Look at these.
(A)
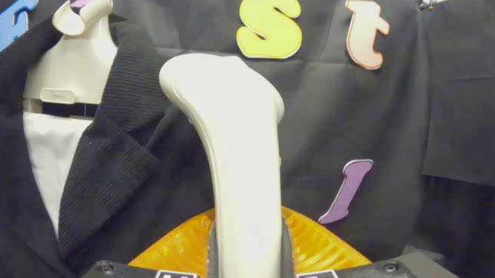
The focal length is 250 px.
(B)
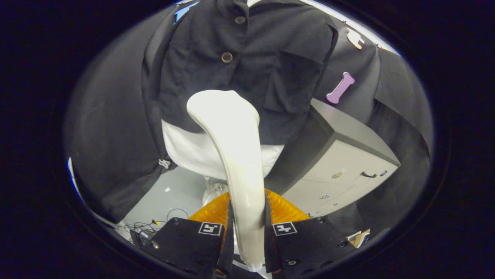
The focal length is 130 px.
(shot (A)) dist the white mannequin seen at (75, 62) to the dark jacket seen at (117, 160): 5.2 inches
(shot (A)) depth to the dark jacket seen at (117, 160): 7.5 inches
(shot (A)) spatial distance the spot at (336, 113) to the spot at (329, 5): 15.8 inches
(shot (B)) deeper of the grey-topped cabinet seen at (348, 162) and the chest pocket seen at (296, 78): the grey-topped cabinet
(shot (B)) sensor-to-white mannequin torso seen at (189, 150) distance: 12.2 inches
